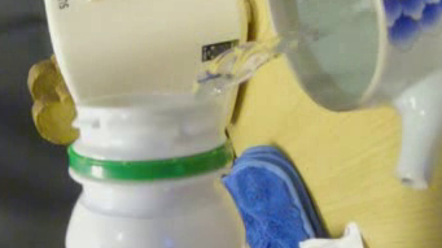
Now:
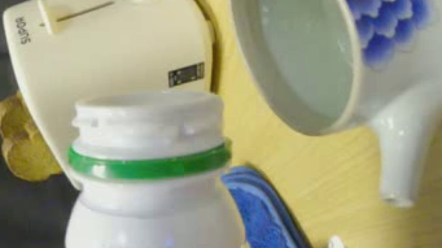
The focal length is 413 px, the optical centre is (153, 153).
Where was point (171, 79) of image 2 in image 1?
[204, 54]
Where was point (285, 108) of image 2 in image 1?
[313, 85]
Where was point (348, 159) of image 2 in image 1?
[370, 146]
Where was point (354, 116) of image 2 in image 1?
[377, 93]
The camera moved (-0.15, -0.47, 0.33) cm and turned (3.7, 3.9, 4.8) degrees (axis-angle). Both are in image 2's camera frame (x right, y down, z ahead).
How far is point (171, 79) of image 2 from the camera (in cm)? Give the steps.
Match in image 1: (204, 54)
Lens distortion: too large to triangulate
Estimated depth ≈ 33.7 cm
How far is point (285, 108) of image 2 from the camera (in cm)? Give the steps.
Match in image 1: (313, 85)
Lens distortion: too large to triangulate
Estimated depth ≈ 13.1 cm
